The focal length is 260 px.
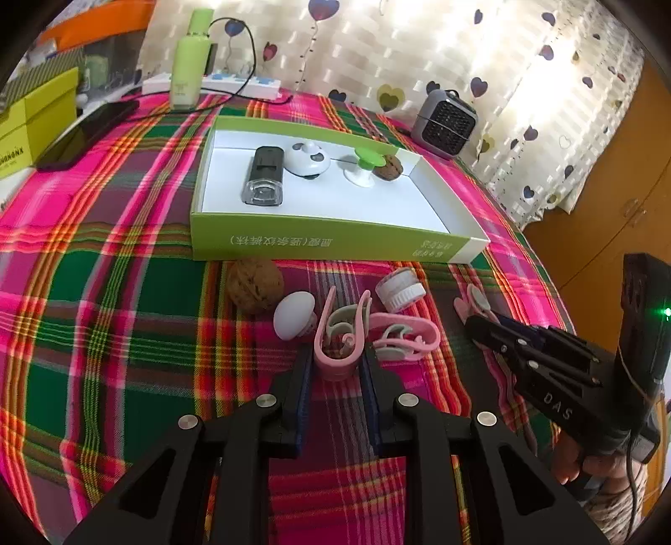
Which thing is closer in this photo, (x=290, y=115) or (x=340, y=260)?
(x=340, y=260)

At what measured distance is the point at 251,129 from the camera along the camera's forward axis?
0.20m

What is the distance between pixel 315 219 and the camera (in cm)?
13.4

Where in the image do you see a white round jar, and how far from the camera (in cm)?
(399, 290), 14.9 cm

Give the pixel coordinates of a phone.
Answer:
[83,133]

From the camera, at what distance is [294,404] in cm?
7.3

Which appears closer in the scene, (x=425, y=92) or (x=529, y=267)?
(x=529, y=267)

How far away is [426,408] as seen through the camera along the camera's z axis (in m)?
0.07

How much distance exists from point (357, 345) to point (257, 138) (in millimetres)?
212

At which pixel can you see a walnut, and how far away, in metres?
[388, 167], 0.252 metres

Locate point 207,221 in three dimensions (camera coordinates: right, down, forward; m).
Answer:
(-0.063, -0.032, 0.114)

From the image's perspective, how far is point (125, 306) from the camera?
0.10 m

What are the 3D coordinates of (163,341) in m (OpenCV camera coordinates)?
(-0.084, 0.027, 0.104)

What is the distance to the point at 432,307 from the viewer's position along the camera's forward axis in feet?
0.59

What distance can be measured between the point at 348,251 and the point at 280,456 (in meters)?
0.13

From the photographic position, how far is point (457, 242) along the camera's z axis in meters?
0.19

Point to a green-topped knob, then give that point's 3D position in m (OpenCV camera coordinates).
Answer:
(365, 165), at (0.029, -0.115, 0.229)

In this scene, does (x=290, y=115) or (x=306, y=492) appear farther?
(x=290, y=115)

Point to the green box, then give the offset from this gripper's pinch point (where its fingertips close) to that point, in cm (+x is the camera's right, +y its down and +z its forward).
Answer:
(335, 246), offset (0.1, -5.9, 2.7)

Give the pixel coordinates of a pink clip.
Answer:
(341, 336)

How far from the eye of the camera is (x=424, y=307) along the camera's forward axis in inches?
6.96

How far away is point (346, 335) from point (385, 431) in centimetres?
5.6

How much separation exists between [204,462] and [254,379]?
0.06 meters
